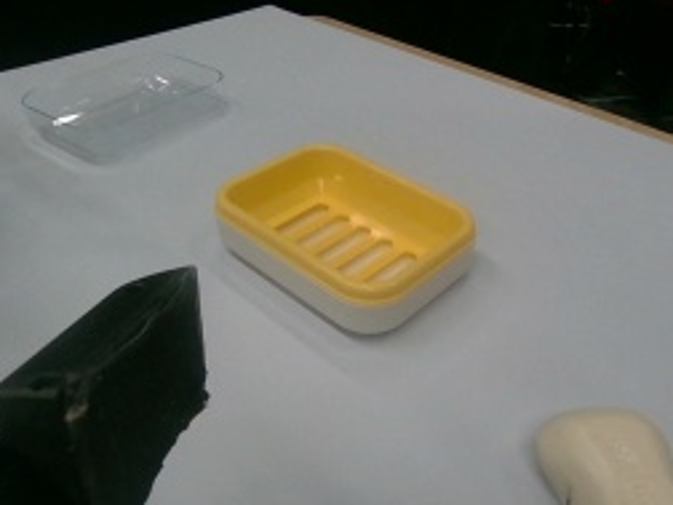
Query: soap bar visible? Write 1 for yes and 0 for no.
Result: 1
